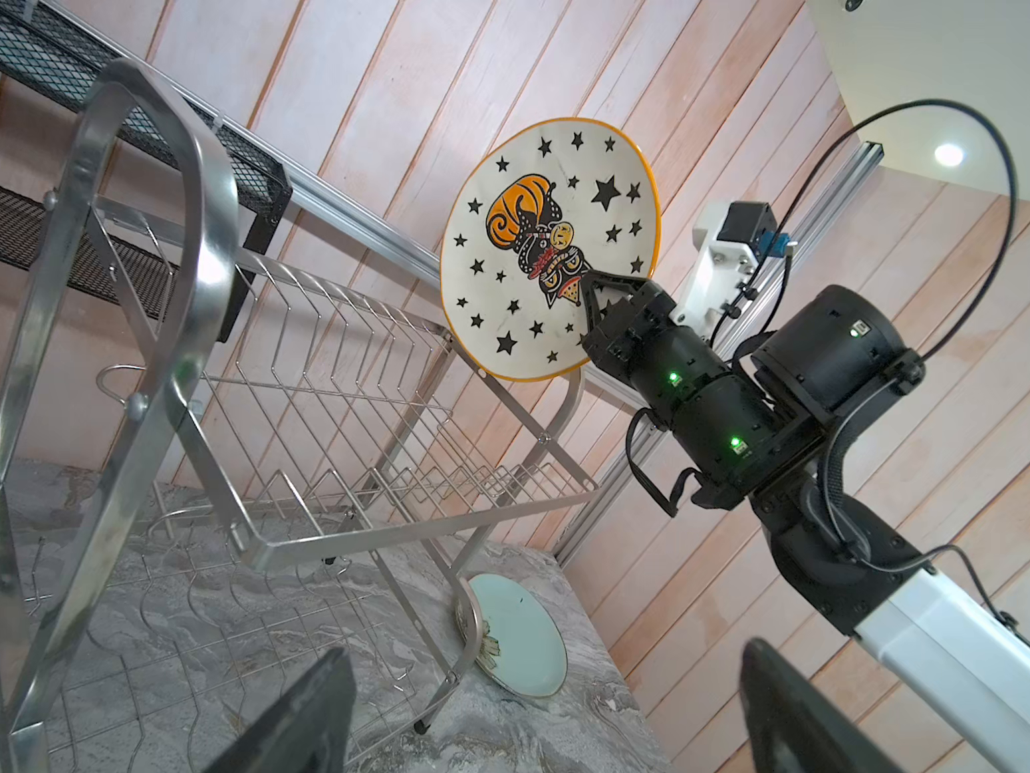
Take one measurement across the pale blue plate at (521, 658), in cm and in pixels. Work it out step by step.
Real size ≈ 16.4 cm
Opposite edges: (514, 582), (525, 696)
Size in pixels = √((525 − 514)² + (696 − 582)²) = 115 px
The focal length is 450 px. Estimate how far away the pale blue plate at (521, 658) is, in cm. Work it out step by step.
Depth = focal length × real size / size in pixels = 450 × 16.4 / 115 = 64.2 cm
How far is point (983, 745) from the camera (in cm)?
21.6
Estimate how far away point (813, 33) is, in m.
0.652
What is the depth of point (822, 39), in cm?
64.1
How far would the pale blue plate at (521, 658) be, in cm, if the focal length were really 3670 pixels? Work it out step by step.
Depth = focal length × real size / size in pixels = 3670 × 16.4 / 115 = 523.4 cm
